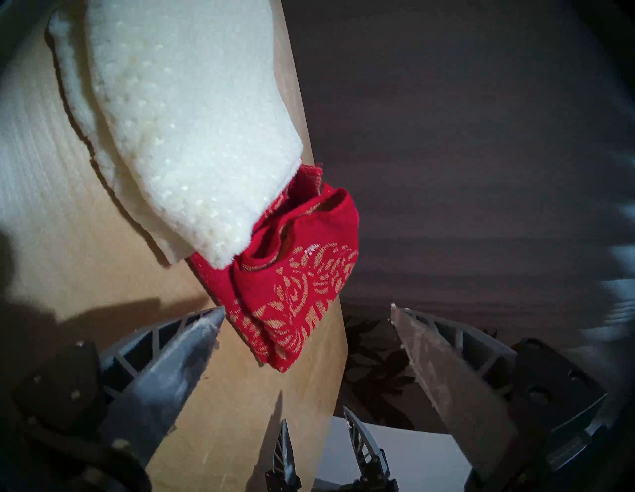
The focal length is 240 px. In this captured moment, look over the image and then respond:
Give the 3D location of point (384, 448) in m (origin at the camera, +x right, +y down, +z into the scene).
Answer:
(0.220, 0.634, 0.658)

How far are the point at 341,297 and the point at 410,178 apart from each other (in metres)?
0.725

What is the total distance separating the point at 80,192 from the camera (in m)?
0.102

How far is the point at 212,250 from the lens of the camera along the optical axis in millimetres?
124

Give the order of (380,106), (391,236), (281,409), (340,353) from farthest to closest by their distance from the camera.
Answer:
1. (391,236)
2. (380,106)
3. (340,353)
4. (281,409)

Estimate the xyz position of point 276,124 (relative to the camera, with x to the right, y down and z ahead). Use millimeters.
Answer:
(-31, -102, 197)

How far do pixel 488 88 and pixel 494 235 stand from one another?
55.3cm

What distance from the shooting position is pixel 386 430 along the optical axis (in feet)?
2.300

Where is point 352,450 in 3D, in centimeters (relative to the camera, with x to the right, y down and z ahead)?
(12.3, 64.9, 67.5)

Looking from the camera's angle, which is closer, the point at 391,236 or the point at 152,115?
the point at 152,115

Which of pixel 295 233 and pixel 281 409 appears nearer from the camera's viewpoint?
pixel 295 233

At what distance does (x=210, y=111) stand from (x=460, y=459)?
3.183 ft

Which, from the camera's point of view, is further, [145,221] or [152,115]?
[145,221]

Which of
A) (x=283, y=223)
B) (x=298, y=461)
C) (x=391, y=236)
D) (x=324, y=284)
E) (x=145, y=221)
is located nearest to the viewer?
(x=145, y=221)

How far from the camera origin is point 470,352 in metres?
0.072

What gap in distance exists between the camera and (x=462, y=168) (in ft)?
2.648

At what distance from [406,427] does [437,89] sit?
4.438 ft

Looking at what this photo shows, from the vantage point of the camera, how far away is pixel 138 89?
8.5 cm

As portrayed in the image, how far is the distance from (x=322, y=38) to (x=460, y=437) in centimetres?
97.4

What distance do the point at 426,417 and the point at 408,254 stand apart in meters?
0.788

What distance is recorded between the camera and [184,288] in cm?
16.9

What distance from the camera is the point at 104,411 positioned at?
40 mm

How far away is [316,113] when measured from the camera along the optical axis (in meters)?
0.850
